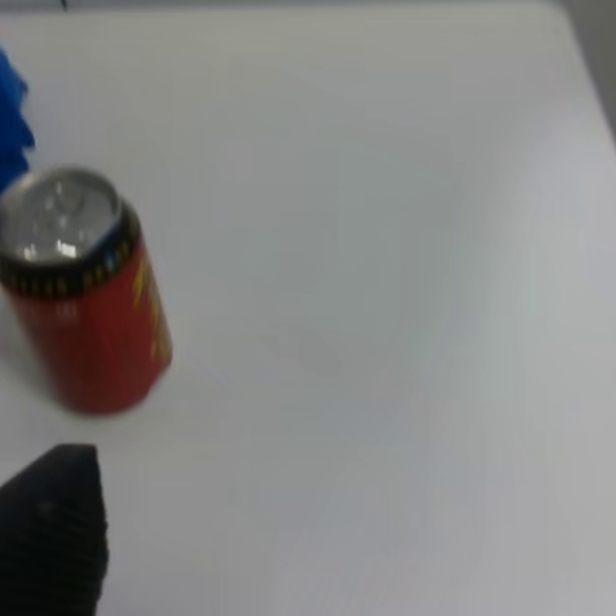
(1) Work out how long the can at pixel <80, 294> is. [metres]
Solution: approximately 0.119 m
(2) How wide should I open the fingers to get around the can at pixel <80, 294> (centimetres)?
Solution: approximately 5.9 cm
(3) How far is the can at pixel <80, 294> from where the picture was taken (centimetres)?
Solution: approximately 34.1 cm
